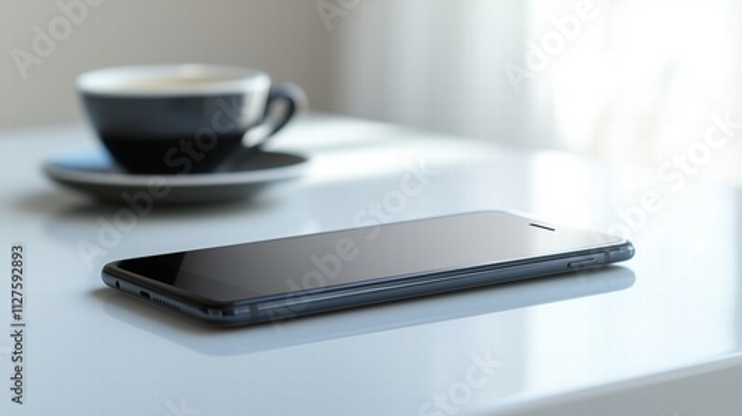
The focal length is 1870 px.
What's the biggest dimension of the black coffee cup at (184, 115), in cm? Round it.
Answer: Approximately 12 cm.
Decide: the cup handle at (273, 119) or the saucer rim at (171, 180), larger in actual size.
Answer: bigger is the saucer rim
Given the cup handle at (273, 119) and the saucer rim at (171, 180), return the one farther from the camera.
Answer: It's the cup handle.
